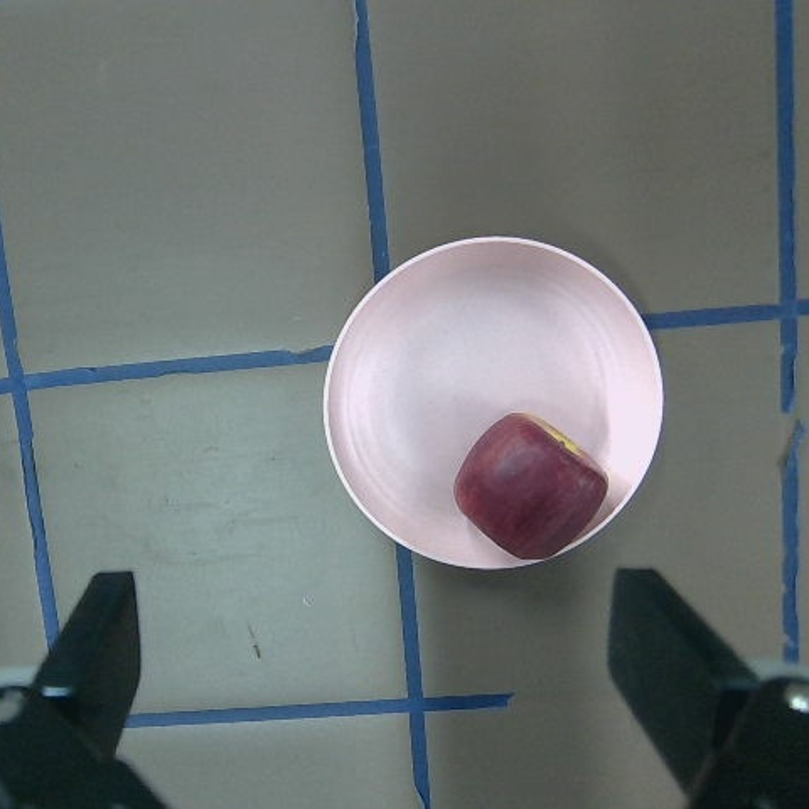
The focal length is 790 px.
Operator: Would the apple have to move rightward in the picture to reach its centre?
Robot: No
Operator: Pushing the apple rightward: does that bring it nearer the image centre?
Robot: No
